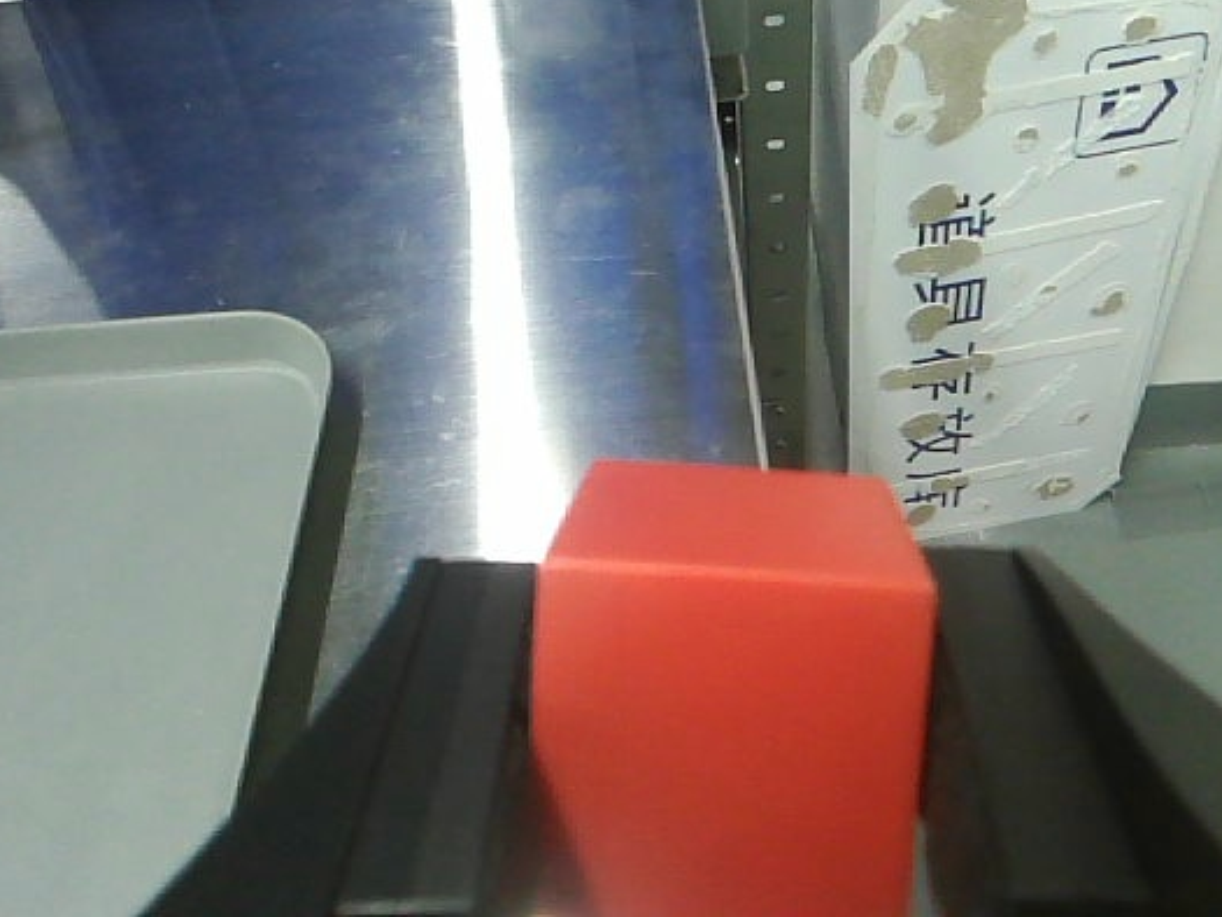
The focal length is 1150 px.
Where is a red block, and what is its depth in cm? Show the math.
Position in the image: (732, 638)
Endpoints: (534, 690), (927, 690)
Size in pixels = 927 - 534 = 393 px
Actual size: about 3.2 cm
Distance = focal length * actual size / size in pixels = 1150 * 3.2 / 393 = 9.4 cm
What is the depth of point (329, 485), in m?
0.341
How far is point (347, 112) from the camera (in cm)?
47.6
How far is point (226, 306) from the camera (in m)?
0.399
